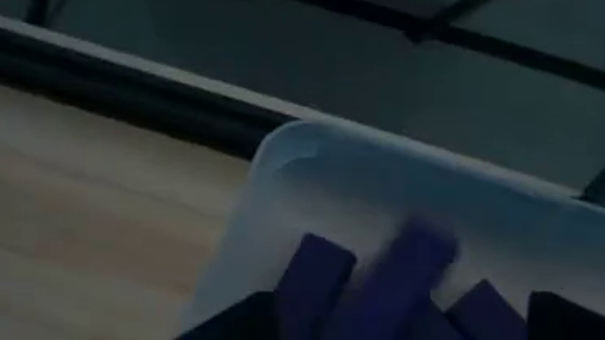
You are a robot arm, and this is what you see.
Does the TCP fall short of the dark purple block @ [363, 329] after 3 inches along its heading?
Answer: nope
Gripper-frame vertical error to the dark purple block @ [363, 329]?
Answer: down 1.8 inches
